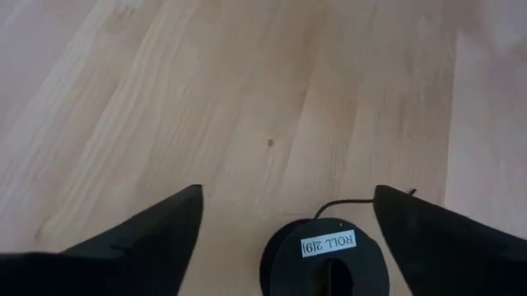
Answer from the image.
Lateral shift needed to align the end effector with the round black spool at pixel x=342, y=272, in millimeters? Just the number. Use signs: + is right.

+33

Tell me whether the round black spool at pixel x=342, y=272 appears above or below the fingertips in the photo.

below

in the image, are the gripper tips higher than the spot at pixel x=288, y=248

yes

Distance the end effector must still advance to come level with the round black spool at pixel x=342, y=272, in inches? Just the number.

0.8

